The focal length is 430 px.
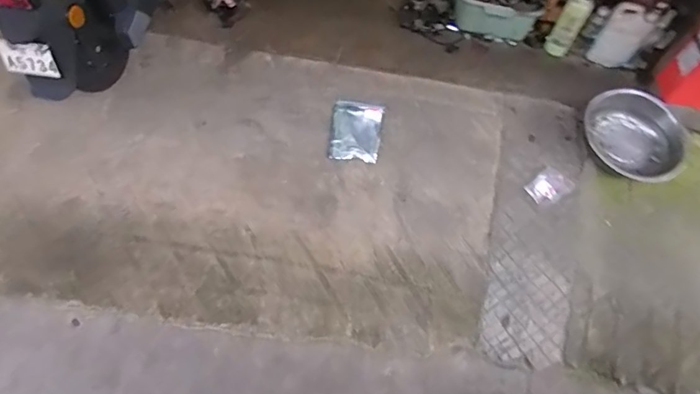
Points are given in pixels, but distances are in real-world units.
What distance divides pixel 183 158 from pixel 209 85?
29.3cm

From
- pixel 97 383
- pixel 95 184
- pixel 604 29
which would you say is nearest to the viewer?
pixel 97 383

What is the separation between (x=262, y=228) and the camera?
1.436m

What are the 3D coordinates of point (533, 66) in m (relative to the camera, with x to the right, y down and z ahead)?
(0.766, -0.544, 1.772)

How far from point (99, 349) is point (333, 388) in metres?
0.751

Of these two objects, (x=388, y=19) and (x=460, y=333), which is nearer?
(x=460, y=333)

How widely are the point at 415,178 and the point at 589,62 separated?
3.258 feet

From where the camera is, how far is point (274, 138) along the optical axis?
1.571 meters

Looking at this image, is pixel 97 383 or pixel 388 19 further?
pixel 388 19

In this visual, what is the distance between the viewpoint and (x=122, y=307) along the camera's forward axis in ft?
4.565

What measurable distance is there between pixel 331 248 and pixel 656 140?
4.184ft

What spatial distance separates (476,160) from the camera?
5.043 ft

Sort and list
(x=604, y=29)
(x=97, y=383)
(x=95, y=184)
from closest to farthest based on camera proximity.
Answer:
1. (x=97, y=383)
2. (x=95, y=184)
3. (x=604, y=29)

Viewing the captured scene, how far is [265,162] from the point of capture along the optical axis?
5.044 ft

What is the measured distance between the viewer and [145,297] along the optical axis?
1393mm

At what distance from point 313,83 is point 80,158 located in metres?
0.888

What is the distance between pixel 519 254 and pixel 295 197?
793 millimetres

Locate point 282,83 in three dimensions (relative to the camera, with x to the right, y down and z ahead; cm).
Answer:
(-25.9, -43.6, 164.0)

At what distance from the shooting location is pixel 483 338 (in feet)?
4.591

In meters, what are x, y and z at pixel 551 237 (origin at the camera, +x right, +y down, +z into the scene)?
(0.693, 0.140, 1.466)

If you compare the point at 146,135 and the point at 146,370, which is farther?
the point at 146,135

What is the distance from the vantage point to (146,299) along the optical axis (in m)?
1.393

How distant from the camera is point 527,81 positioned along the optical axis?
1.740 metres
